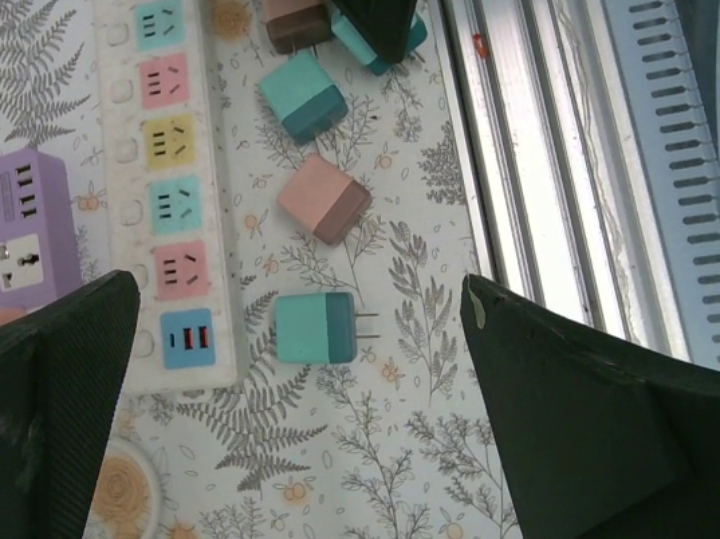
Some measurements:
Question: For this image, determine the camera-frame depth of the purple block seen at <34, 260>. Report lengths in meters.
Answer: approx. 0.352 m

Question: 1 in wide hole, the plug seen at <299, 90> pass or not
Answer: no

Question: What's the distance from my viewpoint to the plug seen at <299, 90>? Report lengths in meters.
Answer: approx. 0.329 m

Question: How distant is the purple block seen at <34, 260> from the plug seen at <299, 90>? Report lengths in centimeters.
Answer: approx. 21.0 cm

